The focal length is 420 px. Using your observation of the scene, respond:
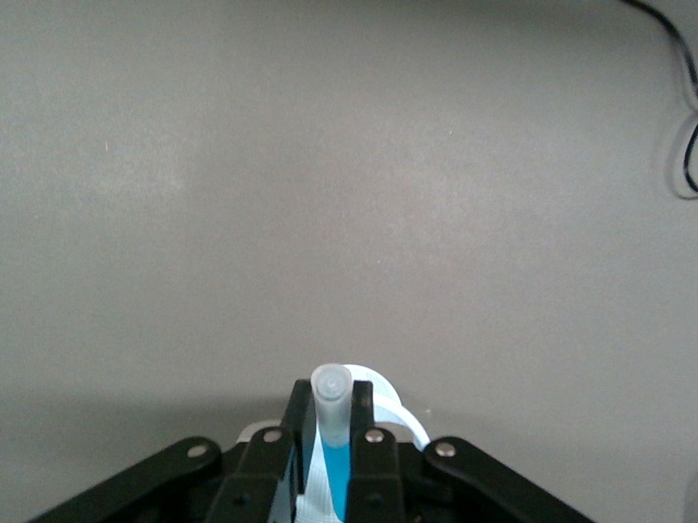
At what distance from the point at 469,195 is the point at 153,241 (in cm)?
24.1

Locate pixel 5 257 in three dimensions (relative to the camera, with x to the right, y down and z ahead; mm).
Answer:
(-248, -4, 300)

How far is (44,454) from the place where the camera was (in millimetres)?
291

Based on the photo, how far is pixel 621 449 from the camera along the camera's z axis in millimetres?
320

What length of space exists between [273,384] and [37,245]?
0.198m

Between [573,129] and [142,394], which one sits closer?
[142,394]

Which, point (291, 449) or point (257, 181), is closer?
point (291, 449)

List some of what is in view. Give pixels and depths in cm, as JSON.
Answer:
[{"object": "cup", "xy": [390, 403], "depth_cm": 25.0}]

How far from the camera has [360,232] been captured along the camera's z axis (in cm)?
32.0

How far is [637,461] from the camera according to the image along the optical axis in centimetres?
32.0

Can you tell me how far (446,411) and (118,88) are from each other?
346 mm

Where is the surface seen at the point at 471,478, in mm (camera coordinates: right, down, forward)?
(28, 51, 99)

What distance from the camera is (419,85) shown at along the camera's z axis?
0.333 meters

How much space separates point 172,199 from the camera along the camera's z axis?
31.2 cm

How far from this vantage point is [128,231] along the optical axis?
30.7 centimetres

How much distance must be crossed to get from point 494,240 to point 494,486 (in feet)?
0.829

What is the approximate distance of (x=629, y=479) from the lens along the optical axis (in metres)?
0.318

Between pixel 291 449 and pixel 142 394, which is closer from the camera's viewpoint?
pixel 291 449
